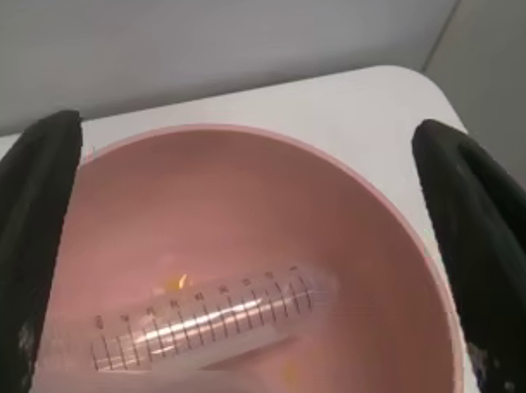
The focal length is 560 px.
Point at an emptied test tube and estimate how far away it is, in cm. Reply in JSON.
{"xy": [209, 323], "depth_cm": 21.9}
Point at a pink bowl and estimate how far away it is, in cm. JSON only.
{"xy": [212, 202], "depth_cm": 23.1}
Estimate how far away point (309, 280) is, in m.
0.226
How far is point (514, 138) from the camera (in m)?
0.509
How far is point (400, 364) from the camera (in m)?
0.187
